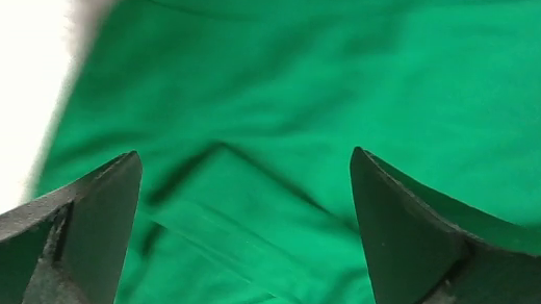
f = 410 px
(1) What's the along-axis gap between the gripper tips and the cloth at (321,8)? Give it in cm.
Solution: For the fingertips to be even with the cloth at (321,8), the arm must advance 6.6cm.
(2) With a tolerance of 2cm, is the gripper pointed at the cloth at (321,8)? Yes or no?
Solution: no
